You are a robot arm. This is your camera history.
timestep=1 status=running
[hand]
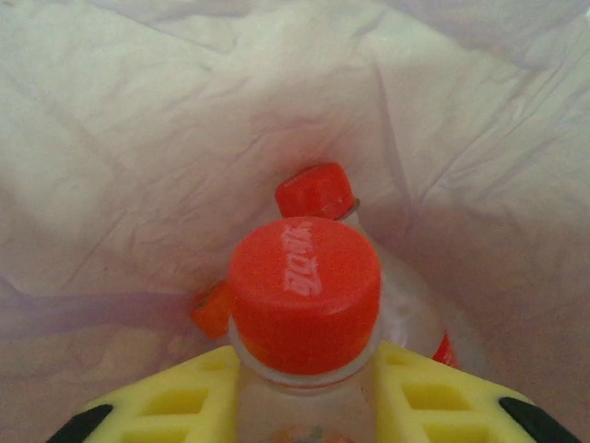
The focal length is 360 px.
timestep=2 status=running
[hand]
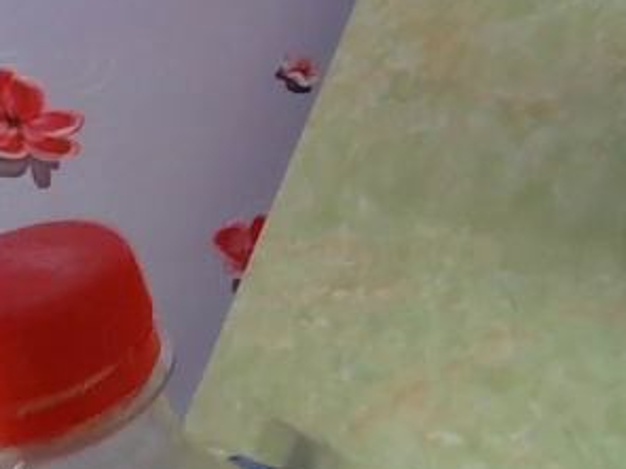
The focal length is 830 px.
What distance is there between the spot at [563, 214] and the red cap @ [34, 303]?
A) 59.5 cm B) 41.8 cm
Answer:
B
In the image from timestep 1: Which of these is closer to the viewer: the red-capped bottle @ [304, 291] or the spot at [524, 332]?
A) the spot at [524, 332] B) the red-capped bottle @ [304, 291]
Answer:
B
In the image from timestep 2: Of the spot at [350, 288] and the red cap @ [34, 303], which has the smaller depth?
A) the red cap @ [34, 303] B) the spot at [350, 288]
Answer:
A
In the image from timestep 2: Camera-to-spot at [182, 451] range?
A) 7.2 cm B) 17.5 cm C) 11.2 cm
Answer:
C
